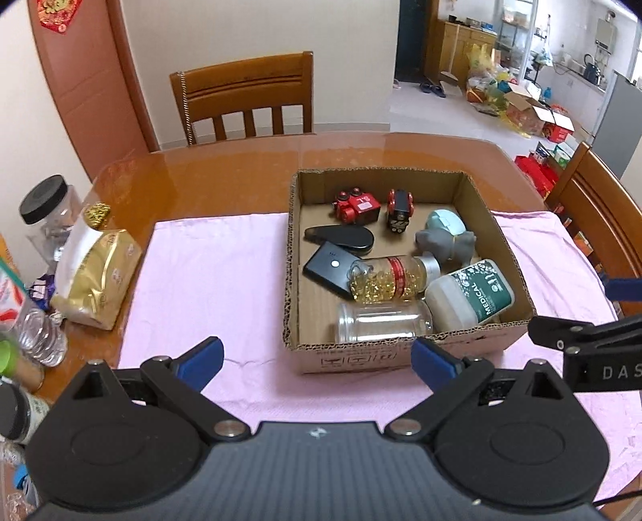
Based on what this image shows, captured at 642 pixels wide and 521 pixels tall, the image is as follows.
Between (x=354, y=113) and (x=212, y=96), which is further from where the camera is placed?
(x=354, y=113)

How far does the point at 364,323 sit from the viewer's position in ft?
0.854

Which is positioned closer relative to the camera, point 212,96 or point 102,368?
point 102,368

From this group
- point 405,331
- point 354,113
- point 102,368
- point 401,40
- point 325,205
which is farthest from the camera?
point 401,40

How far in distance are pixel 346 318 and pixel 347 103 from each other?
202.6 cm

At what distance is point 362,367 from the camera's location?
279mm

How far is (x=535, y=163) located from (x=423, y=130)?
99.6 centimetres

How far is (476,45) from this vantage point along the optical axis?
2.384m

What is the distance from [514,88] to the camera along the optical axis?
221.4cm

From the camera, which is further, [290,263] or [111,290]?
[111,290]

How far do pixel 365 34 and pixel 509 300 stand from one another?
6.323 ft

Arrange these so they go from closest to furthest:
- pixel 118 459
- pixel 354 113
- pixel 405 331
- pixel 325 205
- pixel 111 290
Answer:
pixel 118 459, pixel 405 331, pixel 111 290, pixel 325 205, pixel 354 113

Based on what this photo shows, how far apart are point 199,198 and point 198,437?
0.470 metres

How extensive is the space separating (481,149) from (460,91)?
3.101 m

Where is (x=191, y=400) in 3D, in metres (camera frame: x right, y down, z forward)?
(-0.032, 0.034, 0.067)

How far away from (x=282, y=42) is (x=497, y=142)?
1914 millimetres

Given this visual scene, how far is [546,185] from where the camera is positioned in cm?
122.1

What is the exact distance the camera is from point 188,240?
1.327ft

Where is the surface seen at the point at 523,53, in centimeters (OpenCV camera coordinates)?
(251.4, -262.7, 224.4)

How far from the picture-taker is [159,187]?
48.9cm

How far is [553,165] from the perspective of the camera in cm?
127.4

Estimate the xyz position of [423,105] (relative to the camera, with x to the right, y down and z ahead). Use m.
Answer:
(1.024, -1.585, 2.464)

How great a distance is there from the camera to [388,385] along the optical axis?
0.283 m
